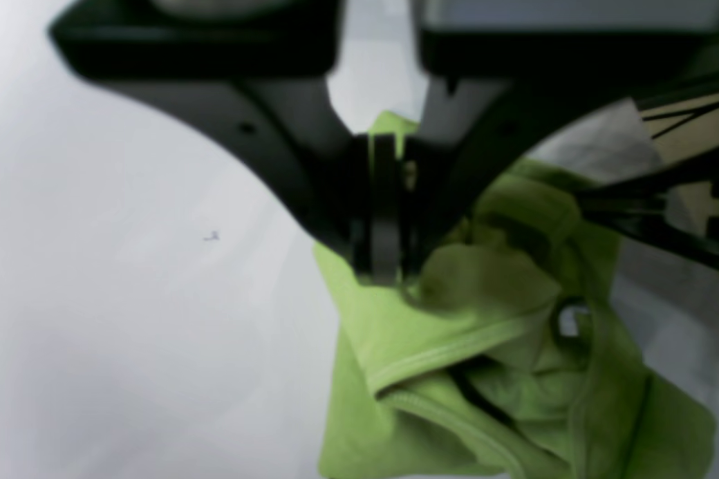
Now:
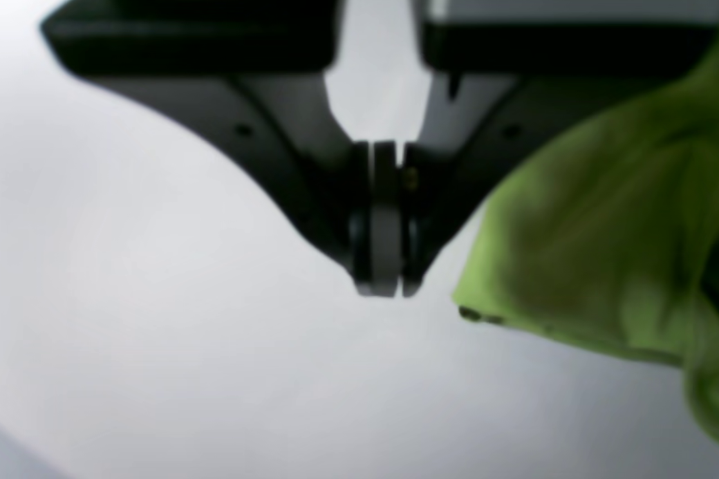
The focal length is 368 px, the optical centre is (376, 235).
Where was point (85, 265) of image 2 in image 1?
out of view
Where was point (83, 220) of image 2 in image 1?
out of view
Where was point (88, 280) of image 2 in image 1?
out of view
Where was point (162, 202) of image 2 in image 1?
out of view
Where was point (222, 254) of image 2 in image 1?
[51, 375]
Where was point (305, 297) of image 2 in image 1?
[158, 428]
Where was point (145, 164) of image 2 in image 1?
out of view
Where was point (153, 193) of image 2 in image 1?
out of view
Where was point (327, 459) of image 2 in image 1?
out of view
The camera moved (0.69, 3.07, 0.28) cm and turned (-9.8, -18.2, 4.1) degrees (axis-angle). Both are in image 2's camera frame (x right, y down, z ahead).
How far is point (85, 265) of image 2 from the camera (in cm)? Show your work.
Match in image 1: out of view, so can't triangulate
Depth by eye ≈ 23.9 cm
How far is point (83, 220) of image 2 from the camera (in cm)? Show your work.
Match in image 1: out of view, so can't triangulate
Depth by eye ≈ 23.2 cm
